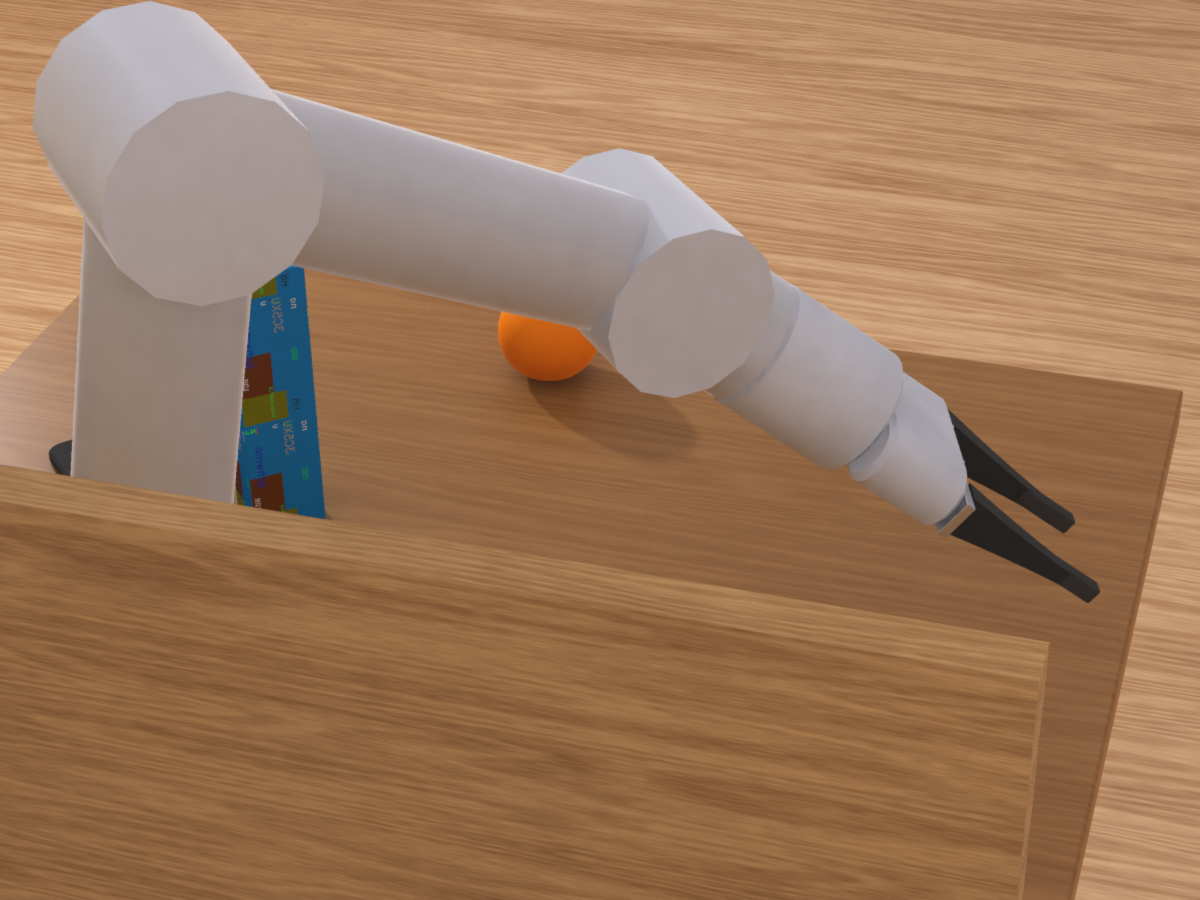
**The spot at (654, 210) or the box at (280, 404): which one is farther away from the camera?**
box at (280, 404)

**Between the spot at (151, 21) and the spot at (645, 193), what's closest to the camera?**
spot at (151, 21)

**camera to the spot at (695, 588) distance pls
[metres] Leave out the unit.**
0.80

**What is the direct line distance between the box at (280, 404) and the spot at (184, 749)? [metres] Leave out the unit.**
0.70

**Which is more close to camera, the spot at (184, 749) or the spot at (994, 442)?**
spot at (184, 749)

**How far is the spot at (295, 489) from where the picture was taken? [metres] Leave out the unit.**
1.60

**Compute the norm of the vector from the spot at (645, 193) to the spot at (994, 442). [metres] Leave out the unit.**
0.49

